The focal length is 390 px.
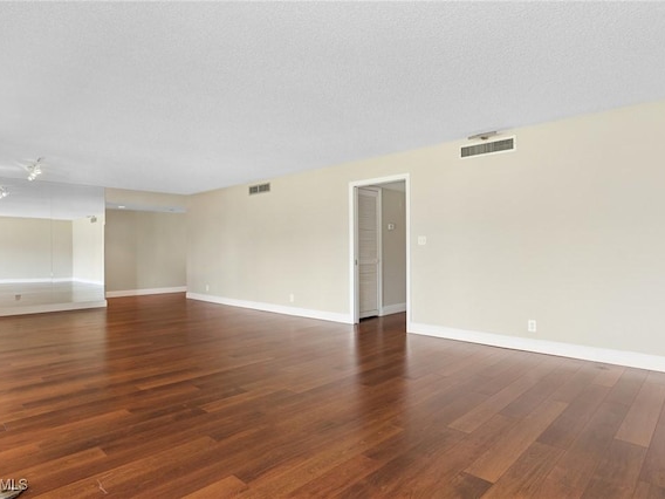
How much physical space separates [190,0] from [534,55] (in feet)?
7.59

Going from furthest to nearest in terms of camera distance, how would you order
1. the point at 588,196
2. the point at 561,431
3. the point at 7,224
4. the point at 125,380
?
the point at 7,224
the point at 588,196
the point at 125,380
the point at 561,431

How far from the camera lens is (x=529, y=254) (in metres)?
4.42

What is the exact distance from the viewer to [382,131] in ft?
15.0

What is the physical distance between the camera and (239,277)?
8.14m

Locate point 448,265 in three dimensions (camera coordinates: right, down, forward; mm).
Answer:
(1491, 203, 5086)

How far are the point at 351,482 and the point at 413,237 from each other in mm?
3871

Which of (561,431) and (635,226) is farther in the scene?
(635,226)

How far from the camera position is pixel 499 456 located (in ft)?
7.18

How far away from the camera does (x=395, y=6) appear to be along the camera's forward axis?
2.23 metres

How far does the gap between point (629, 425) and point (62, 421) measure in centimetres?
372

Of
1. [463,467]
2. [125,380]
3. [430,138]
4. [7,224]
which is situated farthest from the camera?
[7,224]

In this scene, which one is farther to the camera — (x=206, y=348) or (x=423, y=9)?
(x=206, y=348)

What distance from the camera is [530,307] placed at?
4.42 m

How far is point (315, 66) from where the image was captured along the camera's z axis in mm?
2931

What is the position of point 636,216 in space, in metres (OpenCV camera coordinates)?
(2.87, -0.32, 3.80)

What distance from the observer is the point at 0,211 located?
7.03 m

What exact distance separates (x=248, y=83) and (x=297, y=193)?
3716 mm

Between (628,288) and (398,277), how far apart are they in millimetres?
3934

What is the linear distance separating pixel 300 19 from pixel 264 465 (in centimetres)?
252

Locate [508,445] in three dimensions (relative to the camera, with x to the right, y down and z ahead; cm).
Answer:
(102, 114, 230)

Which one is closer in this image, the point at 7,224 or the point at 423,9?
the point at 423,9

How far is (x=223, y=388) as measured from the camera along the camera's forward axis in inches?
127
